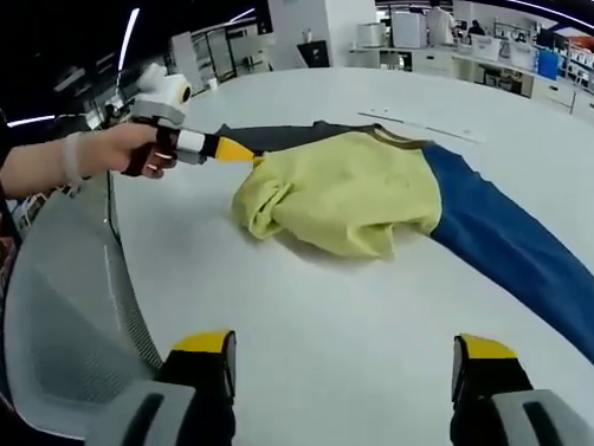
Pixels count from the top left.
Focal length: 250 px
Operator: What distance is pixel 334,116 from the camera at?
(a) 342 millimeters (b) 549 millimeters
Robot: b
Operator: In terms of depth, which comes first from the camera: pixel 472,198 or pixel 152,356?
(a) pixel 472,198 (b) pixel 152,356
Robot: b
Operator: quick q: pixel 407,26 under 2800 millimeters from the cam?
(a) Yes (b) No
Robot: a
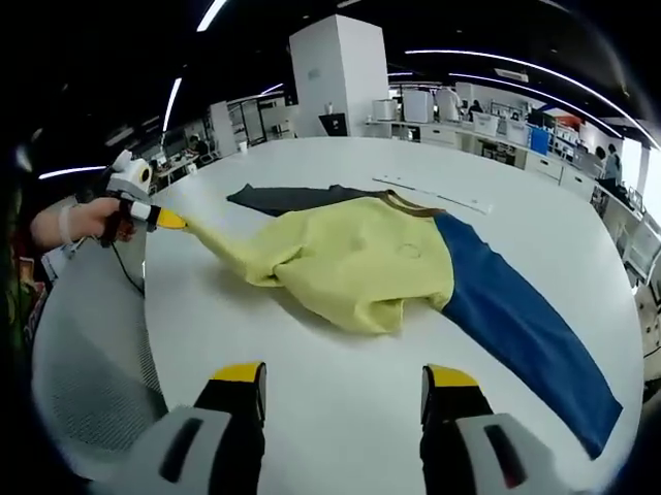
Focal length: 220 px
Operator: What distance is pixel 273,315 from the camera at?
(a) 31 millimeters (b) 117 millimeters (c) 60 millimeters (d) 229 millimeters
Robot: d
Operator: In terms of depth, which comes first from the camera: pixel 356,385 or pixel 254,133?
(a) pixel 254,133 (b) pixel 356,385
Robot: b
Operator: quick q: pixel 514,174 under 230 millimeters from the cam?
(a) No (b) Yes
Robot: a
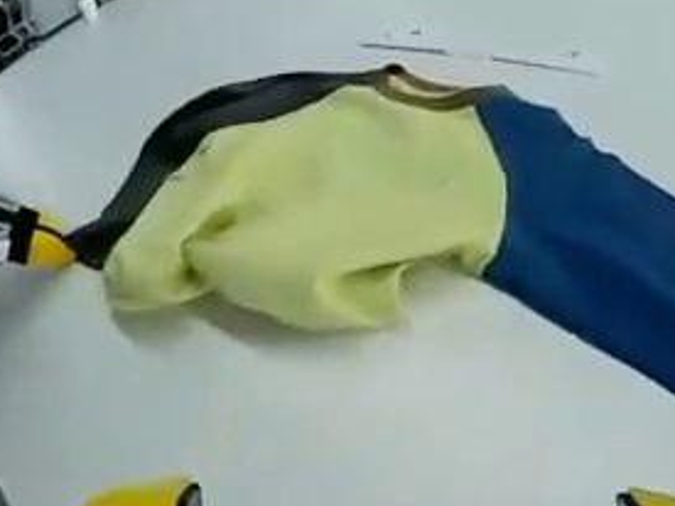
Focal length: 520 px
Operator: What distance is pixel 654,148 from the camera at?
(a) 327 millimeters (b) 155 millimeters
Robot: a
Operator: In terms of depth, which comes first from the camera: pixel 246,460 or pixel 182,6?
(a) pixel 246,460 (b) pixel 182,6
Robot: a
Operator: quick q: pixel 587,163 under 100 millimeters from the cam?
(a) No (b) Yes
Robot: a
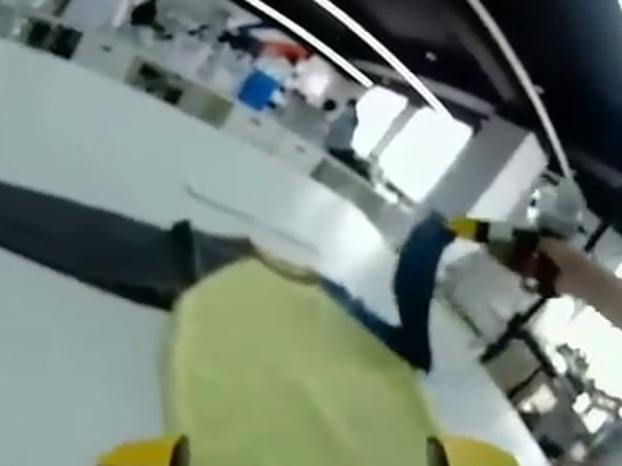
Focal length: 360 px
Operator: What distance is pixel 490,423 from the camera at?
(a) 107 millimeters (b) 516 millimeters (c) 235 millimeters (d) 49 millimeters
Robot: b
Operator: In terms of depth, which comes first from the camera: pixel 549,61 or pixel 27,285?
(a) pixel 549,61 (b) pixel 27,285
Robot: b
Operator: quick q: pixel 205,450 under 300 millimeters from the cam?
(a) Yes (b) No
Robot: a
